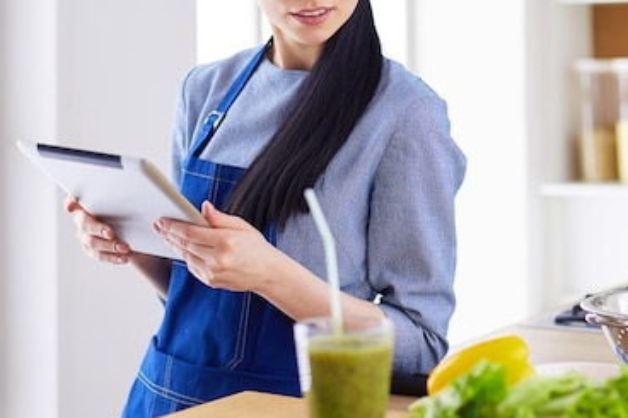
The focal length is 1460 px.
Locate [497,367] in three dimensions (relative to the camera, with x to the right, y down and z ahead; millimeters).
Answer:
(193, 167, 1528)

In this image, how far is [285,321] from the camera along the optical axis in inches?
84.3

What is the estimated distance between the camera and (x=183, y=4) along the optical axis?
3.18 metres

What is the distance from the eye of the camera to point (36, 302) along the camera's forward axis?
2897mm

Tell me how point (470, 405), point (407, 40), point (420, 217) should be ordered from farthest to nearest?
1. point (407, 40)
2. point (420, 217)
3. point (470, 405)

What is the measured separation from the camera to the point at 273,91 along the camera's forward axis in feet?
7.49

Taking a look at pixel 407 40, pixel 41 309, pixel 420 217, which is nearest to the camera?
pixel 420 217

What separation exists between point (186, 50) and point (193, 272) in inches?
49.3

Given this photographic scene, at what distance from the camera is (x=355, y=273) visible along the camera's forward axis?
2.16m

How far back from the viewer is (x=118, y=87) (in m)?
3.01

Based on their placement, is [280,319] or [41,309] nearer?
[280,319]

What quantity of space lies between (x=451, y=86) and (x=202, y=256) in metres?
2.74

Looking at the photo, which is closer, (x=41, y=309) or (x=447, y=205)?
(x=447, y=205)

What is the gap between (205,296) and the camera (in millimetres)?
2203

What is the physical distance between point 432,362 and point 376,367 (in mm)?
694

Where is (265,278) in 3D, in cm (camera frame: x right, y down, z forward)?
(-7, 10, 199)

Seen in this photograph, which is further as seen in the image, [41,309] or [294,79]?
[41,309]

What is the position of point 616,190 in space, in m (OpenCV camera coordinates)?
(0.92, -0.06, 4.40)

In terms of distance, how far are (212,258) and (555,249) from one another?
2875 mm

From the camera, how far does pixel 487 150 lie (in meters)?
4.54

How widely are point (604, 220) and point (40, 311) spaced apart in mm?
2298

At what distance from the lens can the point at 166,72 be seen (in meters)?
3.14

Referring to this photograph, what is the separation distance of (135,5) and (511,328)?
1.07m
